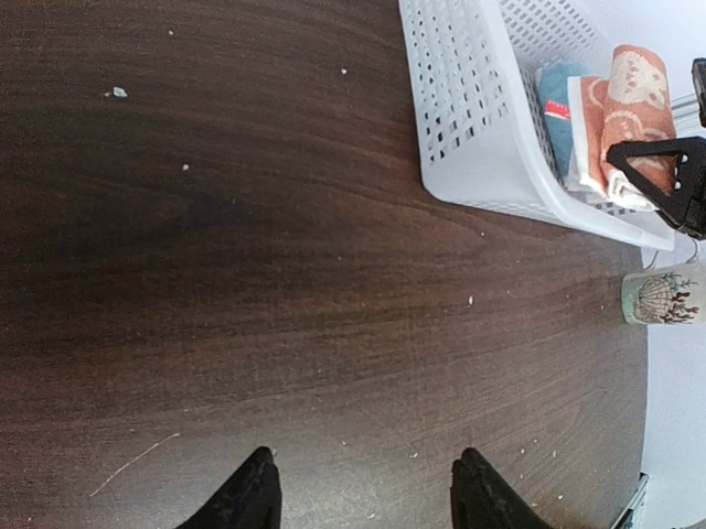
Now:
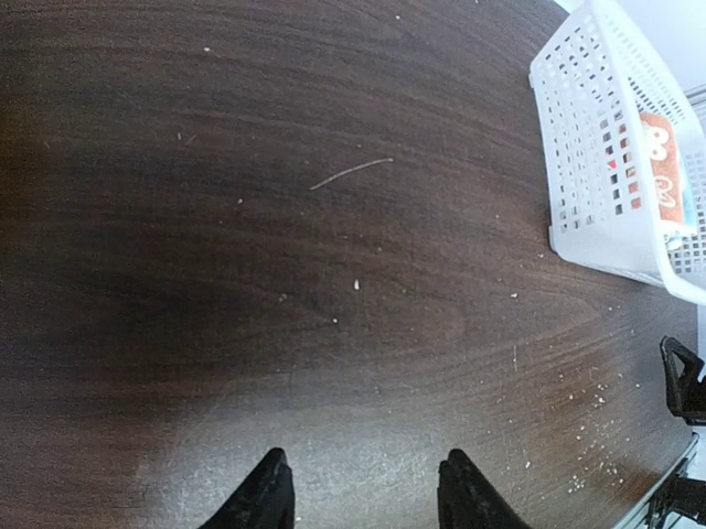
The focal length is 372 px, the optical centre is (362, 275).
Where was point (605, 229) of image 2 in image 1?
hidden
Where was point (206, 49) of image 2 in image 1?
out of view
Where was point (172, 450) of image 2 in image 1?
out of view
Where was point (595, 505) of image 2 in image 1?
out of view
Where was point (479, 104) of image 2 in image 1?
[321, 281]
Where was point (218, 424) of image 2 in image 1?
out of view
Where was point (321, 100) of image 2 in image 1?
[74, 380]
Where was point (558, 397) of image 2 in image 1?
out of view
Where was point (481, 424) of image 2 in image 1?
out of view
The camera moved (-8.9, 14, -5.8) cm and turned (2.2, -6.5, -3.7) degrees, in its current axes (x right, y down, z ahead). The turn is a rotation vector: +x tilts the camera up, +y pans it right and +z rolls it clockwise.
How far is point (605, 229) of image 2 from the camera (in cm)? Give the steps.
Same point in image 1: hidden, so can't triangulate
Estimated depth ≈ 20.8 cm
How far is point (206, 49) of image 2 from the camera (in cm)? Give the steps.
Same point in image 1: out of view, so can't triangulate
Estimated depth ≈ 16.3 cm
